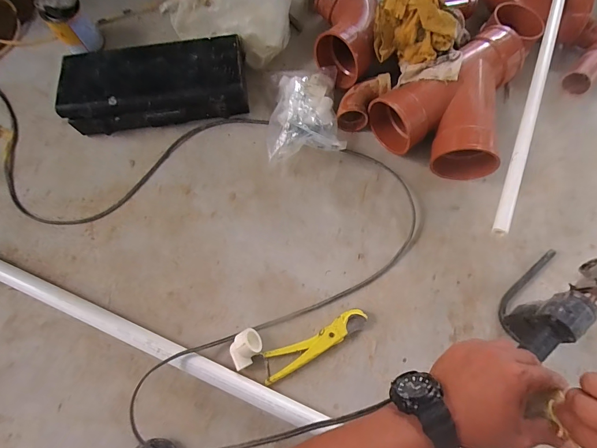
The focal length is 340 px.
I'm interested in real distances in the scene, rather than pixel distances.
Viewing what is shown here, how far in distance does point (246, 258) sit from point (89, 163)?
1.344ft

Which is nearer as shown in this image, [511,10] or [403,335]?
[403,335]

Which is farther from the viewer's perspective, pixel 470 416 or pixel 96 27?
pixel 96 27

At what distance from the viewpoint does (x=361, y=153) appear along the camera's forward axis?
0.709m

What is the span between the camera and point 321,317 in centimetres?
61.0

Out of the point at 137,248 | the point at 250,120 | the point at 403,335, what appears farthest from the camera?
the point at 250,120

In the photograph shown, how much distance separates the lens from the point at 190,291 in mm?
630

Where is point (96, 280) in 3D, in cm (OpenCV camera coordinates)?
(-38.2, 10.8, 64.1)

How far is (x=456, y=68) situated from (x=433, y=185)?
221mm

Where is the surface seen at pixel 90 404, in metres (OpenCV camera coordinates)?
(-0.357, 0.309, 0.581)

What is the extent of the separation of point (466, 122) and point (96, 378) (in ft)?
2.633

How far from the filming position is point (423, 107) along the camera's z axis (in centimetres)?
63.0

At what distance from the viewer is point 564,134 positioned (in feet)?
2.362

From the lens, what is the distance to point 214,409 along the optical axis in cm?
56.1

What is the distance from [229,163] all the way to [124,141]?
238 mm

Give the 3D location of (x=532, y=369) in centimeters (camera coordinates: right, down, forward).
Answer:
(21.7, 13.5, 31.4)

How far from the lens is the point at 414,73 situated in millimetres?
660

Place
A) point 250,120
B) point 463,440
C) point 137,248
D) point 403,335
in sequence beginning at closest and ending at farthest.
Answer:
1. point 463,440
2. point 403,335
3. point 137,248
4. point 250,120

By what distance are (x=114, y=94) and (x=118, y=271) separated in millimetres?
345

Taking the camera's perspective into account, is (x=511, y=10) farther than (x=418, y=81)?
Yes

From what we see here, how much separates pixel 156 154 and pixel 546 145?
2.716ft

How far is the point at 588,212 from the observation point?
2.208ft

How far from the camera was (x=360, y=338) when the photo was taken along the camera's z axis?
23.49 inches
